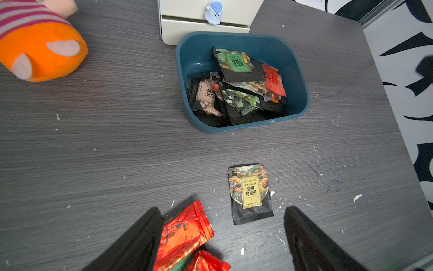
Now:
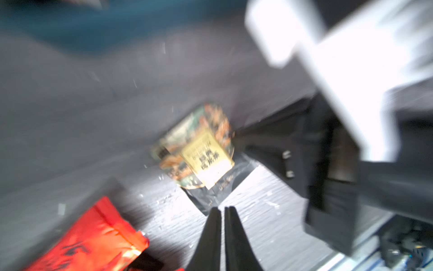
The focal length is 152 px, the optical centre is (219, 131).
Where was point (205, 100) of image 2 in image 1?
[248, 160]
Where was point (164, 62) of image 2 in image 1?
[232, 138]
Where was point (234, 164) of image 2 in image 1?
[261, 205]
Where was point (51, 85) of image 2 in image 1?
[185, 140]
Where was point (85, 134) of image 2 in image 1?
[191, 165]
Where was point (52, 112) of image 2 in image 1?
[182, 152]
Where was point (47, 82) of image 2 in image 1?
[184, 138]
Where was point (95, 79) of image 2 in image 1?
[202, 140]
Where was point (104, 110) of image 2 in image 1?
[202, 156]
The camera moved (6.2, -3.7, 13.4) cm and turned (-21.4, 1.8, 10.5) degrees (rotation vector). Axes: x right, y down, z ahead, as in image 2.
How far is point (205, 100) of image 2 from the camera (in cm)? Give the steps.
In image 1: (248, 160)
Lens distortion: small
Without the rotation = (248, 160) rotated by (21.4, -1.8, -10.5) degrees = (243, 97)
Shift in x = 243 - 205 = 38 px
Pixels from centre = 243 - 219 = 24 px
Depth = (focal length * move right - pixels from centre * move ahead) / shift = (152 * 6.2 - 24 * 13.4) / 38 = (942.4 - 321.6) / 38 = 620.8 / 38 = 16.3 cm
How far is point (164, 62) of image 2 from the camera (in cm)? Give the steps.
In image 1: (232, 138)
Lens distortion: small, but non-square pixels can throw off triangulation
Depth ≈ 15.0 cm
